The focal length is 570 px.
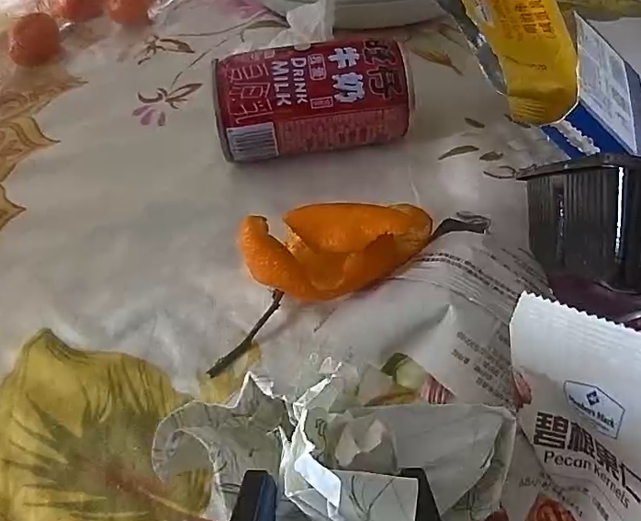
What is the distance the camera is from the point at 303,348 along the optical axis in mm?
205

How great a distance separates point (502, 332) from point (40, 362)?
7.07 inches

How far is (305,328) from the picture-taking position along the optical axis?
21.0 cm

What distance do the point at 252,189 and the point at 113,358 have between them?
98mm

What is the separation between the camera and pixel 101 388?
0.201m

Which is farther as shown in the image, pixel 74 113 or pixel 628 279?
pixel 74 113

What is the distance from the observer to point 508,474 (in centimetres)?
15.4

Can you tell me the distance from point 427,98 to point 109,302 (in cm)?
18.5

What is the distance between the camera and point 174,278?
0.230 meters

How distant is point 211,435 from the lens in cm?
13.8

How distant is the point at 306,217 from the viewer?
0.203 m

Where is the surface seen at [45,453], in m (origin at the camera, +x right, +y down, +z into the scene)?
(-0.105, 0.069, 0.186)

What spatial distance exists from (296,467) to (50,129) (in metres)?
0.278

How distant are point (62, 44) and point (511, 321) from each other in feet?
1.241

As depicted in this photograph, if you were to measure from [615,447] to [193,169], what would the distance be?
220 millimetres

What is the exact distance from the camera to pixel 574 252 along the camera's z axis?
15.5cm

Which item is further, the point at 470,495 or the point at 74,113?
the point at 74,113

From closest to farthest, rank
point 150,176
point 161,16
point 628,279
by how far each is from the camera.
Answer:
point 628,279
point 150,176
point 161,16

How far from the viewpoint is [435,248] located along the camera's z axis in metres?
0.209

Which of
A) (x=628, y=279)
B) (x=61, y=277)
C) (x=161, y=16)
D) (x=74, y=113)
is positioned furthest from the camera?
(x=161, y=16)

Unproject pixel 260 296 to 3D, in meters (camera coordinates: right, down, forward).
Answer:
(-0.024, 0.014, 0.221)

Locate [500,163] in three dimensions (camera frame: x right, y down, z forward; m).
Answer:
(0.082, -0.047, 0.250)

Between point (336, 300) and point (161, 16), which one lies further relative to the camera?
point (161, 16)
